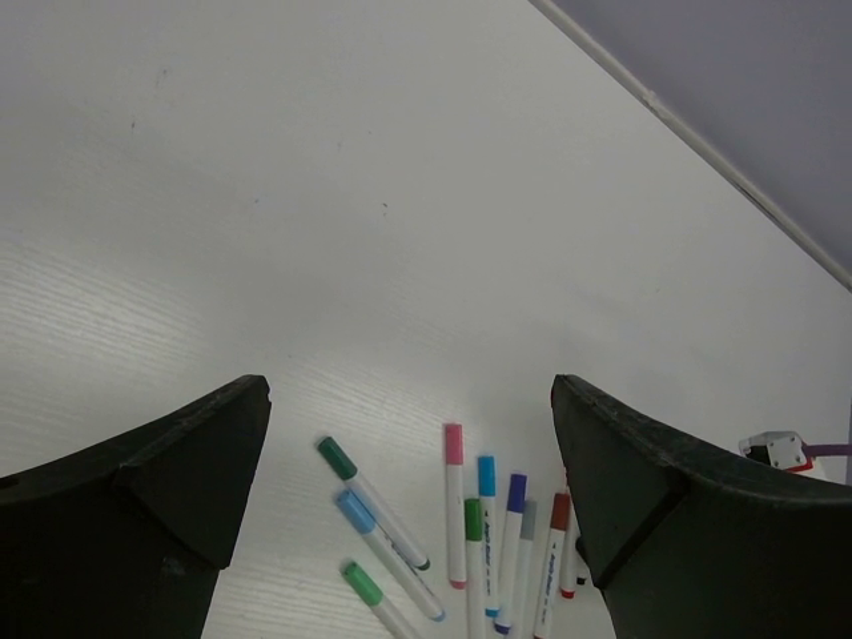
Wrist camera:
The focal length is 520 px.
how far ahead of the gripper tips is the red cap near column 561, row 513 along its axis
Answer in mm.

75

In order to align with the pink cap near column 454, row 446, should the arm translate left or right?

right

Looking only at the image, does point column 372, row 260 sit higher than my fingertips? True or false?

true

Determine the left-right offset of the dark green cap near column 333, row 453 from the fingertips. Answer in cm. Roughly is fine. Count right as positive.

-6

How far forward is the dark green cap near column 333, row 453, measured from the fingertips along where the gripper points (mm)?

73

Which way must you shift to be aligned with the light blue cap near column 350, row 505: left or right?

left

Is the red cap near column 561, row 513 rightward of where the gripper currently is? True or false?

true

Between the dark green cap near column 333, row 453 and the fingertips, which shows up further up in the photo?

the fingertips

